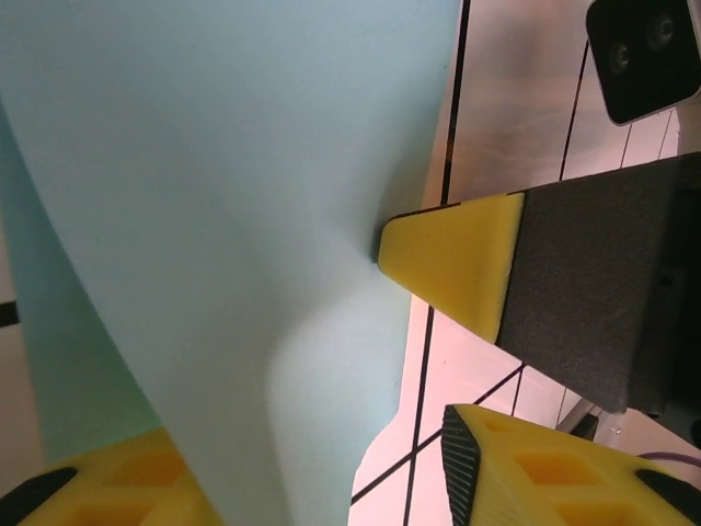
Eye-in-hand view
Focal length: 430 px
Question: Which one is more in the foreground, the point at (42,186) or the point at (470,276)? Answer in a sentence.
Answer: When the point at (42,186) and the point at (470,276) are compared by distance to the camera, the closer is the point at (42,186).

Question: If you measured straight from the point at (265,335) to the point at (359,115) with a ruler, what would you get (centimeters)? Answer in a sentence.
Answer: As the crow flies, the point at (265,335) to the point at (359,115) is 5.9 cm.

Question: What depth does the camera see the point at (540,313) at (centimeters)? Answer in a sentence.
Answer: The range from the camera to the point at (540,313) is 9.8 cm.

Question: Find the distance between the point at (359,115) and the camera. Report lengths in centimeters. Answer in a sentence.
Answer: In camera coordinates, the point at (359,115) has a depth of 10.8 cm.

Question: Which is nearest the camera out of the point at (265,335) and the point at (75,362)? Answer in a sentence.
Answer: Of the point at (265,335) and the point at (75,362), the lower depth value goes to the point at (75,362).

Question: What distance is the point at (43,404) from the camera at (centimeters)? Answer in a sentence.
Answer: The point at (43,404) lies at roughly 7.6 cm from the camera.

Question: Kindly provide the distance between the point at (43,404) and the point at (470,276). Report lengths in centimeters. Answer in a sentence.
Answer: The actual distance between the point at (43,404) and the point at (470,276) is close to 8.9 cm.

